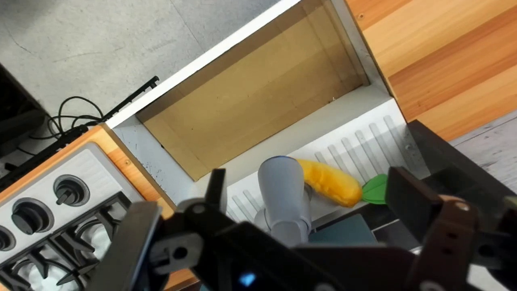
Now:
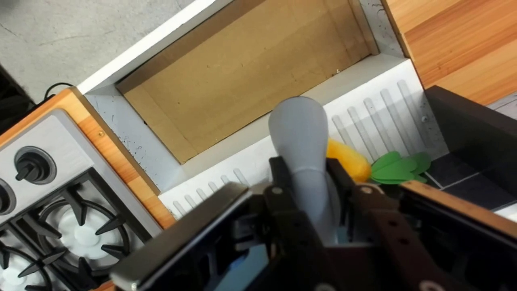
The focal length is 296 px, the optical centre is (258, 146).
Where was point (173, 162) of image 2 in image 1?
[188, 180]
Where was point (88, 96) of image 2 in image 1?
[115, 130]
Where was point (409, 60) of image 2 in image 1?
[393, 99]
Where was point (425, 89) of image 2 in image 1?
[407, 122]
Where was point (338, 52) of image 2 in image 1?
[333, 83]
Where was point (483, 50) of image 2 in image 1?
[456, 90]
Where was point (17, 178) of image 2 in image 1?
[58, 202]
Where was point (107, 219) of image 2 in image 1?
hidden
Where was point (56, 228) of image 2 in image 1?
[89, 243]
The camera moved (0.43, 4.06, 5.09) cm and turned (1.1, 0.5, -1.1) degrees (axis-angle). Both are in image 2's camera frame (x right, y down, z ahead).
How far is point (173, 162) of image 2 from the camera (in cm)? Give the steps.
Same point in image 1: (188, 180)
Lens distortion: small
Without the rotation = (188, 180) rotated by (-1.1, -0.5, 1.1) degrees = (184, 184)
Parallax in y = 184 - 162 = 22 px
Pixels from centre = 184 - 146 = 38 px
Depth = (focal length · move down - pixels from centre · move ahead) / parallax = (296 · 4.06 - 38 · 5.09) / 22 = (1201.76 - 193.42) / 22 = 1008.34 / 22 = 45.8 cm
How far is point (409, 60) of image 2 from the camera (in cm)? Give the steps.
Same point in image 1: (393, 99)
Lens distortion: small
Without the rotation = (393, 99) rotated by (-1.1, -0.5, 1.1) degrees = (390, 108)
Parallax in y = 108 - 60 = 48 px
Pixels from centre = 108 - 146 = -38 px
Depth = (focal length · move down - pixels from centre · move ahead) / parallax = (296 · 4.06 - (-38) · 5.09) / 48 = (1201.76 - (-193.42)) / 48 = 1395.18 / 48 = 29.1 cm
